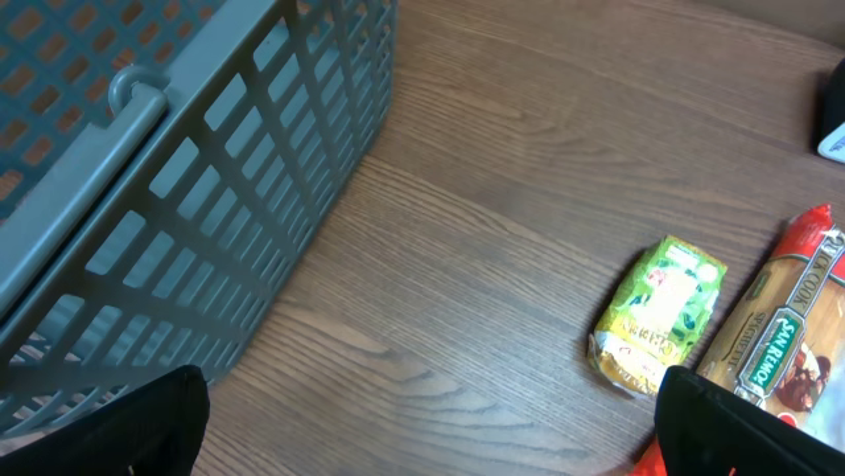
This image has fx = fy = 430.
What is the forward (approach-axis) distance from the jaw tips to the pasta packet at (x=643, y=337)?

Estimated 0.204 m.

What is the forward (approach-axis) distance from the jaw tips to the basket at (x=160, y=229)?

Estimated 0.101 m.

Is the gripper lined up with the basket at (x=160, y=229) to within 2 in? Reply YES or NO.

NO

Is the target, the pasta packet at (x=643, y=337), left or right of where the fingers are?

For the pasta packet at (x=643, y=337), it's right.

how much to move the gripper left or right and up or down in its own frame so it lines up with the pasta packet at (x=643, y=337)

It's 0.177 m to the right and 0.151 m down.

